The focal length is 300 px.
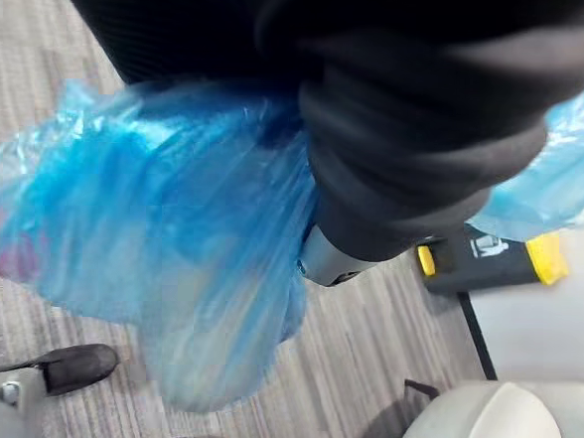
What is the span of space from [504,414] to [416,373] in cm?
45.5

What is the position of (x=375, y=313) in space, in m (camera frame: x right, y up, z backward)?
(0.299, -0.336, -1.053)

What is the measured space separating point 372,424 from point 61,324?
858 millimetres

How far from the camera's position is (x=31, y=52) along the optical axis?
602 millimetres

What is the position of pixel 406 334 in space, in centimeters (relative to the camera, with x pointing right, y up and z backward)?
(44.3, -44.4, -113.6)

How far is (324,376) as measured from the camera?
821 mm

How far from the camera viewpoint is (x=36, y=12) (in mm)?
628

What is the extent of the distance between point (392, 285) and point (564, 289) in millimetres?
767

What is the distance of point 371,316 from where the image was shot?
3.392 feet

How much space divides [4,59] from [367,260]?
0.793 meters

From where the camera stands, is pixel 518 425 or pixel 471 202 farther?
pixel 518 425

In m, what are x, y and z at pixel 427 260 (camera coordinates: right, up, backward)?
(0.620, -0.191, -1.356)

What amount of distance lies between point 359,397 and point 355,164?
100.2 cm

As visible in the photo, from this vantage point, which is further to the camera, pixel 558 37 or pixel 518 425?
pixel 518 425

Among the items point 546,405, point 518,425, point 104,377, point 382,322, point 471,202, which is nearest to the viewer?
point 471,202

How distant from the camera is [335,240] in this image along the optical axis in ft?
0.286

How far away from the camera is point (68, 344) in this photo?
507 millimetres

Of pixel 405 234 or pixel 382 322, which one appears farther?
pixel 382 322

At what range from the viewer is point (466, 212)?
71 millimetres

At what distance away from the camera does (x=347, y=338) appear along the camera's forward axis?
3.032 ft

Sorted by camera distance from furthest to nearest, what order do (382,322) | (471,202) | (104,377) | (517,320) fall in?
(517,320), (382,322), (104,377), (471,202)

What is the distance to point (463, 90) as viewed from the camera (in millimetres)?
44

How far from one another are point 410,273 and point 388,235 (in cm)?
133.9
